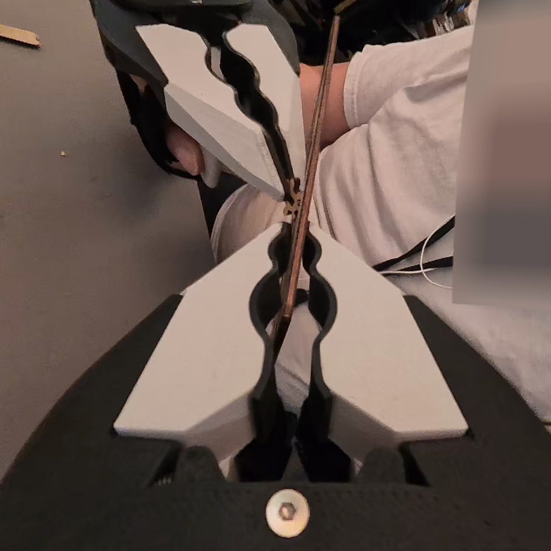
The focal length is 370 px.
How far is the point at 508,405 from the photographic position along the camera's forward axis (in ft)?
0.22

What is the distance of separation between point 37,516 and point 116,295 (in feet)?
0.62

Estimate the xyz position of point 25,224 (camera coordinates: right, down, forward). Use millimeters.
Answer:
(-135, -29, 208)

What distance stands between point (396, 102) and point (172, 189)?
0.24m

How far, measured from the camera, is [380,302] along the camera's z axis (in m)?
0.09

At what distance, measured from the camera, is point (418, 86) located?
1.135 feet

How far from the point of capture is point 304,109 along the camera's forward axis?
1.258 ft

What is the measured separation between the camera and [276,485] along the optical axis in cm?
5.5

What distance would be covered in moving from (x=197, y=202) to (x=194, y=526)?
0.887 ft

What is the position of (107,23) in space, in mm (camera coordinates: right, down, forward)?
(-71, -110, 157)

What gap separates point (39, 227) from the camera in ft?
0.70

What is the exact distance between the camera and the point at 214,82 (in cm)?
14.8

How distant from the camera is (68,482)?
0.06 m

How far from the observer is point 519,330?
0.28m

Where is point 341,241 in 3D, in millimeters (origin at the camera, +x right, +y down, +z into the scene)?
(69, -37, 365)
